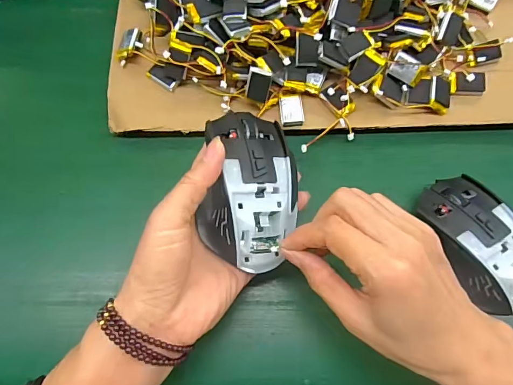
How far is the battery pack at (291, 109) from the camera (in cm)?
35.6
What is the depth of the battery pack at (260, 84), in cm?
33.8
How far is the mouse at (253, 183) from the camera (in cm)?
27.9
